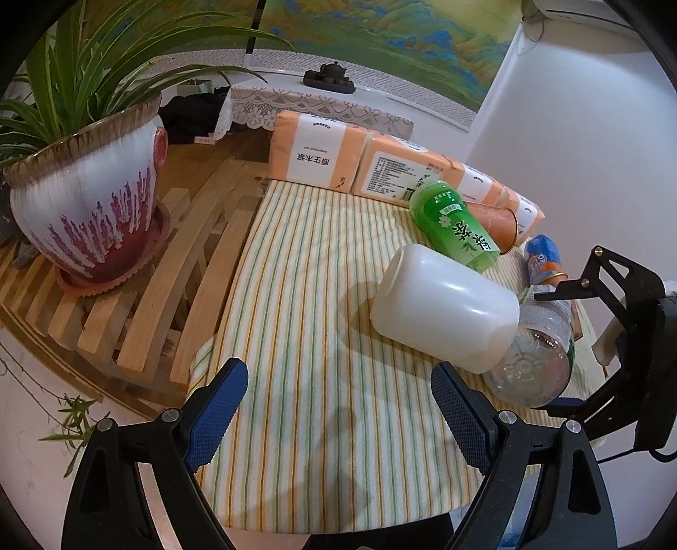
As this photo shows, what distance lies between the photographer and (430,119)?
137.1cm

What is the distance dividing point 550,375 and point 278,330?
214mm

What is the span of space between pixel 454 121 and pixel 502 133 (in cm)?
34.4

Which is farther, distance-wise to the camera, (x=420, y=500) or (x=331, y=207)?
(x=331, y=207)

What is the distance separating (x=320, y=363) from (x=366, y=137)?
0.25 meters

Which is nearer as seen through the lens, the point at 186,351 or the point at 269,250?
the point at 186,351

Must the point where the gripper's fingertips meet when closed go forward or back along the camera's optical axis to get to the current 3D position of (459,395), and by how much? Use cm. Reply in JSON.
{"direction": "back", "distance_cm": 4.4}

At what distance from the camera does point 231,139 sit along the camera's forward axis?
103.4 centimetres

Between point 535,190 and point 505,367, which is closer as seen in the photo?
point 505,367

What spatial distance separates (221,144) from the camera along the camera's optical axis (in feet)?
3.22

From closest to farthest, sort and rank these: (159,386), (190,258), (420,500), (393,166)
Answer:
1. (420,500)
2. (159,386)
3. (190,258)
4. (393,166)

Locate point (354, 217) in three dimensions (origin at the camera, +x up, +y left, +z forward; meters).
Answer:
(0.082, -0.017, 0.296)

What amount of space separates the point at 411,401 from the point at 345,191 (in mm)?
258

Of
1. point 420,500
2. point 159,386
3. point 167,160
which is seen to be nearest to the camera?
point 420,500

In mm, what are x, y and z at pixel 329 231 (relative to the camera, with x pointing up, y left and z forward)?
(59, 10, 266)

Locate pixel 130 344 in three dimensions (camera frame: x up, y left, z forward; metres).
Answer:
(-0.046, 0.170, 0.157)

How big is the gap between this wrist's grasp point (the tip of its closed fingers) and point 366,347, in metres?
0.07

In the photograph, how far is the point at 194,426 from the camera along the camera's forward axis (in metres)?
0.06

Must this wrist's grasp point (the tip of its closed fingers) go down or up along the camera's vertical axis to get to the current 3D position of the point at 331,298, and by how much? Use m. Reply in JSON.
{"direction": "up", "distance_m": 0.026}

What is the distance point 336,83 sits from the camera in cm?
87.0

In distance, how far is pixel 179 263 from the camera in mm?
219

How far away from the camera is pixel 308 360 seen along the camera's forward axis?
6.82 inches

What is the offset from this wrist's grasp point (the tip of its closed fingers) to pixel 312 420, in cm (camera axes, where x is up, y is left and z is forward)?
(-4.8, 1.7, 1.7)

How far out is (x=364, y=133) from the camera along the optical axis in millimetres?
267

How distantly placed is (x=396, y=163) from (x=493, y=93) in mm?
1705

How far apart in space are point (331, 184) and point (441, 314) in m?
0.23

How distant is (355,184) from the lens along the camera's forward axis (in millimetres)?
312
